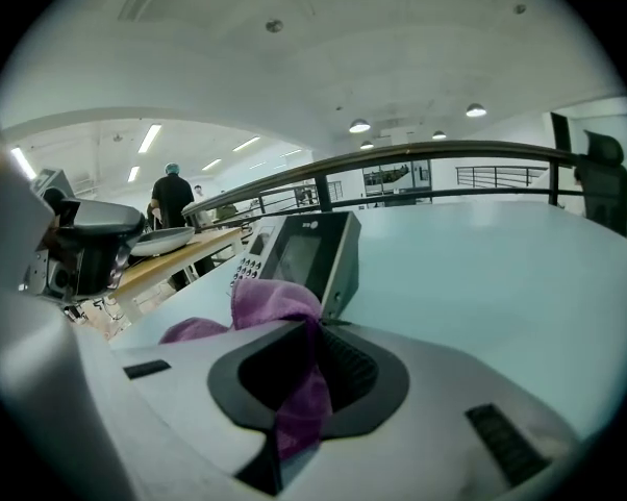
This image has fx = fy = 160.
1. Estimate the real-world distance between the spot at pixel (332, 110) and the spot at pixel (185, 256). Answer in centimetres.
roughly 494.8 centimetres
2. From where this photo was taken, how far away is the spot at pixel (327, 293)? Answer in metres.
It's about 0.128 metres away.
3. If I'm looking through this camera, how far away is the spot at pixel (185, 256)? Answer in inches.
About 26.0 inches from the camera.
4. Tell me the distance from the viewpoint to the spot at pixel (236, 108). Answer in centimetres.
Approximately 176.6 centimetres.
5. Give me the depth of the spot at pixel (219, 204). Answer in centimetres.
Depth: 114.3 centimetres.
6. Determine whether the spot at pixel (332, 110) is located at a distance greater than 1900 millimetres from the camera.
Yes
